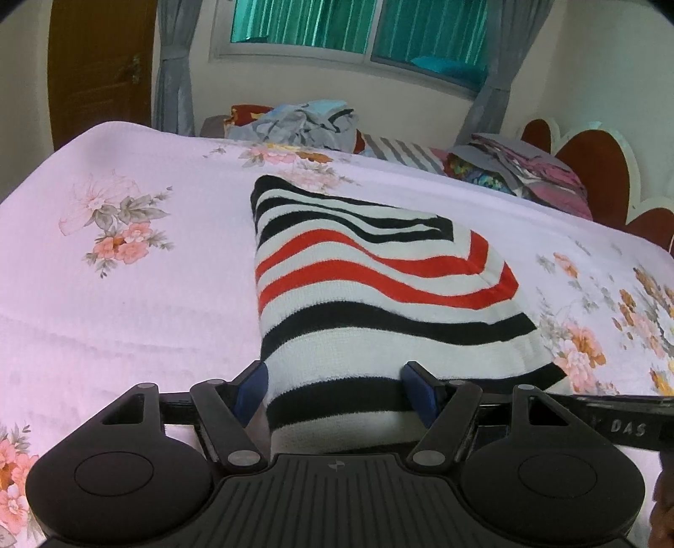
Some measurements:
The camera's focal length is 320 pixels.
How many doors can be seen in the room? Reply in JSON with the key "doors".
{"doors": 1}

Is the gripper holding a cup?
No, there is no cup in the gripper.

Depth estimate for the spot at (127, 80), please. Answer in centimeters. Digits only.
111.2

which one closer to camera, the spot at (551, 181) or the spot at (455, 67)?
spot at (551, 181)

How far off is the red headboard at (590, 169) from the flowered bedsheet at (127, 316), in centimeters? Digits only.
189.3

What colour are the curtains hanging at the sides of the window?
Grey

